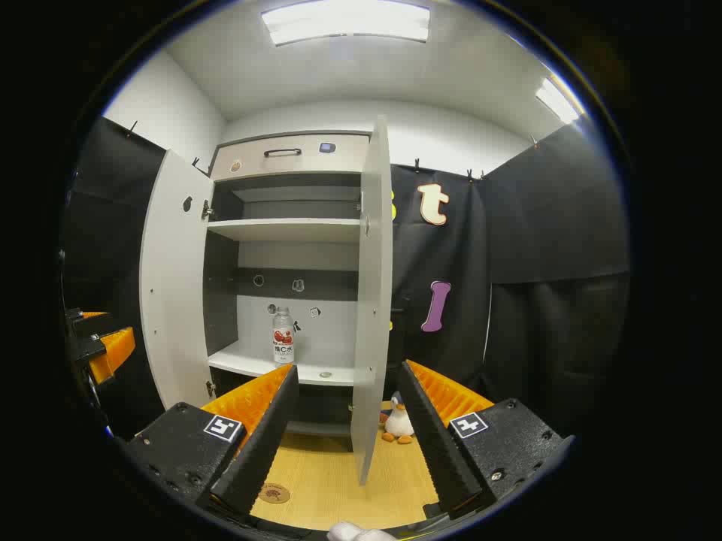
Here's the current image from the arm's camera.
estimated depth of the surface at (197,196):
0.527 m.
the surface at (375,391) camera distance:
0.280 m.
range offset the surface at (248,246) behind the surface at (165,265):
0.381 m.
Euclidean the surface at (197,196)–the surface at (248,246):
0.318 m.
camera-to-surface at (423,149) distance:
1.245 m.
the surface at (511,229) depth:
1.024 m.
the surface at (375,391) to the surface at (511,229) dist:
1.144 m.
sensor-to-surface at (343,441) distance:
0.595 m.
